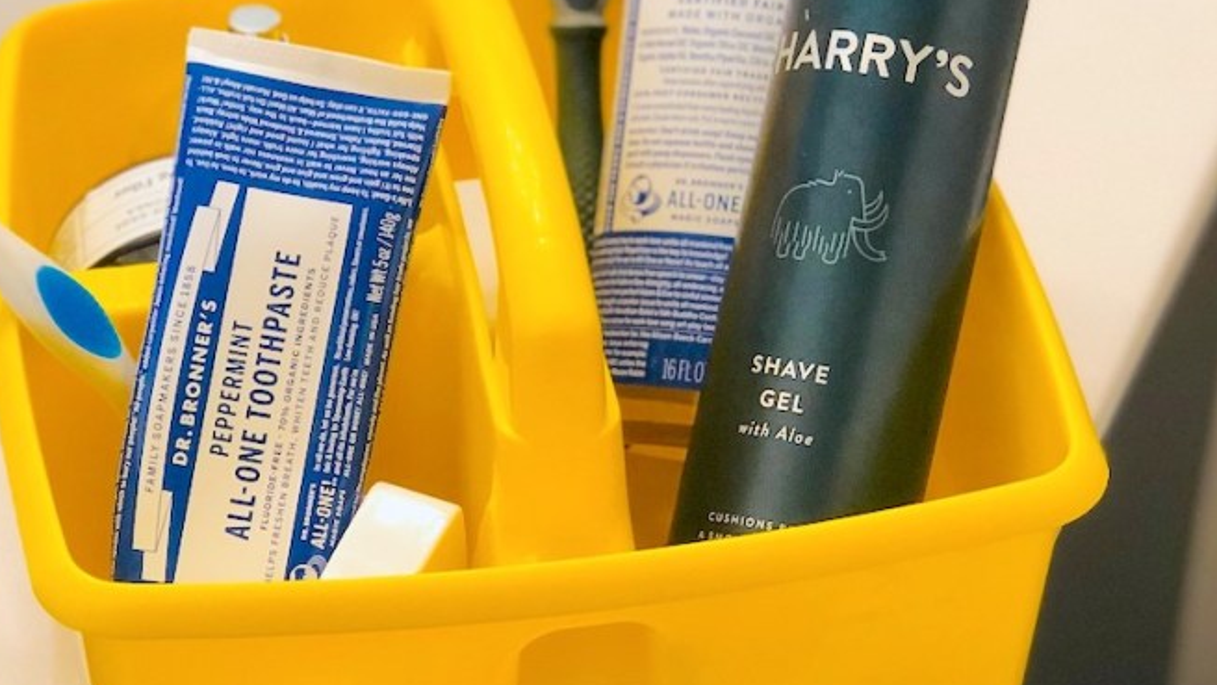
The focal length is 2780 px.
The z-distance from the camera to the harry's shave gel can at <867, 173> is 58.5 cm.
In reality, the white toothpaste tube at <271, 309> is 5.1 cm wide.
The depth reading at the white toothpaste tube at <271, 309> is 59.8 cm.
